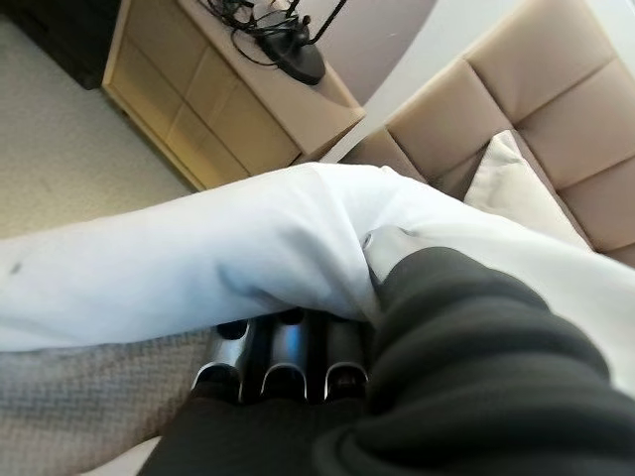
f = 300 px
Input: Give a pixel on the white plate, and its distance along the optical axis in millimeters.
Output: I don't see any white plate in this image.
